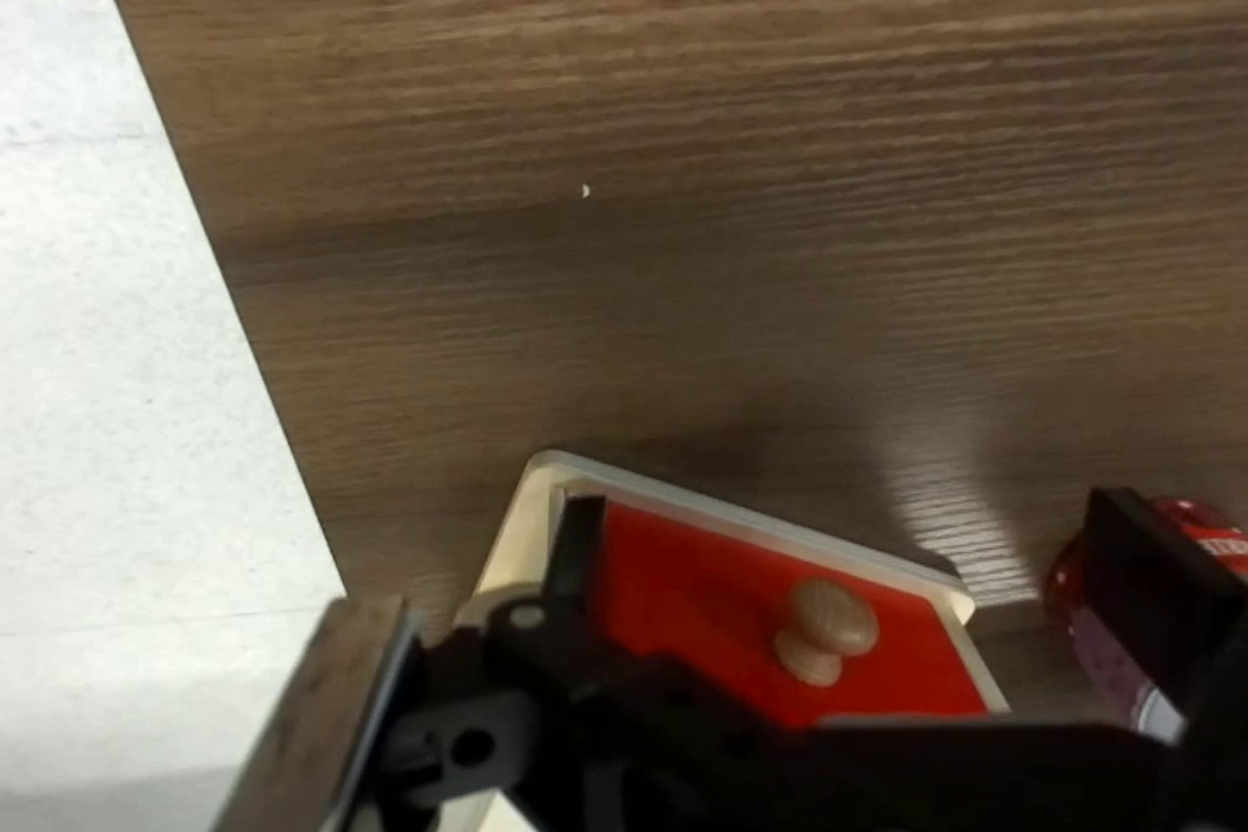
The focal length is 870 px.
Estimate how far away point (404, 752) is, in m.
0.108
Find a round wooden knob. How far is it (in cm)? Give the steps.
Location: (830, 614)
Edges: (791, 597), (876, 639)
Apparent size = √((876 - 791)² + (639 - 597)²) = 95 px
True size ≈ 2.2 cm
Depth = focal length · true size / apparent size = 870 · 2.2 / 95 = 20.1 cm
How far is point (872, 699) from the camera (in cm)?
21.4
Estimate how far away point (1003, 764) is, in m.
0.090
